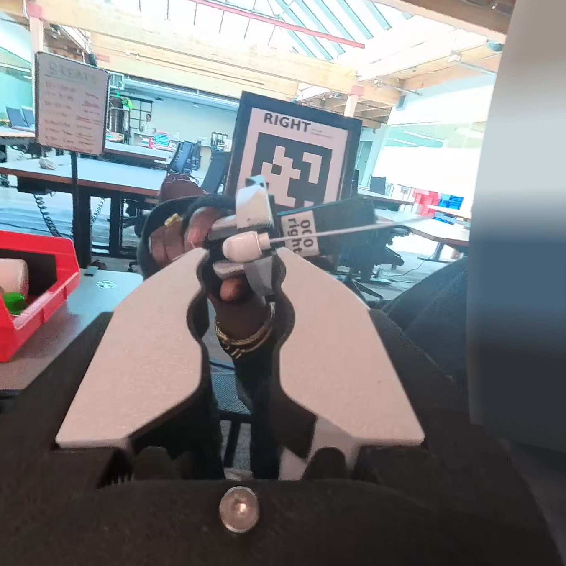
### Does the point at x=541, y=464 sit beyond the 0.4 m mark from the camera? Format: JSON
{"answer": false}

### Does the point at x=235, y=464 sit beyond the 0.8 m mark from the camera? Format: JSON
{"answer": false}

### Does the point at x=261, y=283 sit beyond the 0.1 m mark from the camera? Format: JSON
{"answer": true}

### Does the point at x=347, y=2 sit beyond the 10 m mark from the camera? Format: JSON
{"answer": false}

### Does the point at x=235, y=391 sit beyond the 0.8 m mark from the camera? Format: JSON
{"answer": false}

